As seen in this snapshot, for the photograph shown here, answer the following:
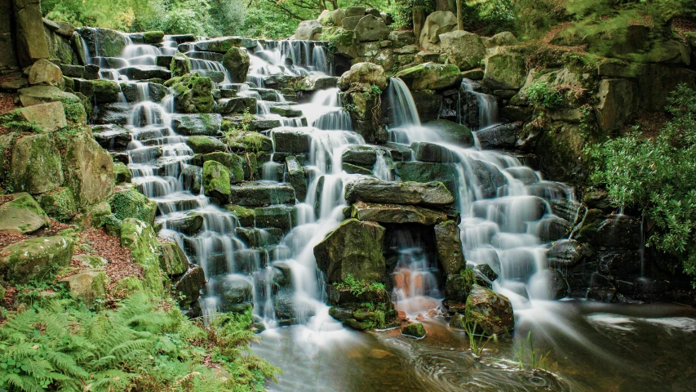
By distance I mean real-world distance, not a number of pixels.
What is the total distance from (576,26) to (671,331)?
634 cm

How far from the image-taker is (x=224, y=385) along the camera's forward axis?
14.8ft

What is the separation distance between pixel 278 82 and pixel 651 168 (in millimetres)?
11255

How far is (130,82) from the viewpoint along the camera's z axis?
12781 mm

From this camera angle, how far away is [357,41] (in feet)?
63.0

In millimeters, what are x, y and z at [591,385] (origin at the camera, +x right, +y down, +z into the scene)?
(3209, 2495, 5988)

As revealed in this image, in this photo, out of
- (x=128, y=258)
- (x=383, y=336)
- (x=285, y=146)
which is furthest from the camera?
(x=285, y=146)

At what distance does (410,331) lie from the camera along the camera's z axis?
24.0 feet

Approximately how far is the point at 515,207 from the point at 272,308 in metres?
5.98

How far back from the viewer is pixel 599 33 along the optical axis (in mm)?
11914

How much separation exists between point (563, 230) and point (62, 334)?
9.44 metres

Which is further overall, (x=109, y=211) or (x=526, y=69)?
(x=526, y=69)

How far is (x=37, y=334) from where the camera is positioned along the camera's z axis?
3662mm

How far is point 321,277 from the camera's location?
27.9 ft

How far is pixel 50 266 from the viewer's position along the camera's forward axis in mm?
4715

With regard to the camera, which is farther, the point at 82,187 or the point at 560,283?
the point at 560,283

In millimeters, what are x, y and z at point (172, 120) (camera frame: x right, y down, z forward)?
(-4450, -1914, 11547)

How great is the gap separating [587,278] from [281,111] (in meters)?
8.64

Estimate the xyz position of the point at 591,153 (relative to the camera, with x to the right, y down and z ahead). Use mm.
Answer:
(5771, -997, 10805)

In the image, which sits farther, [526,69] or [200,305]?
[526,69]

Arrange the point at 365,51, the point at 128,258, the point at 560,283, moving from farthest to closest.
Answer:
the point at 365,51, the point at 560,283, the point at 128,258

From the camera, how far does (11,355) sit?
131 inches

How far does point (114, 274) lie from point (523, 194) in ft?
29.7
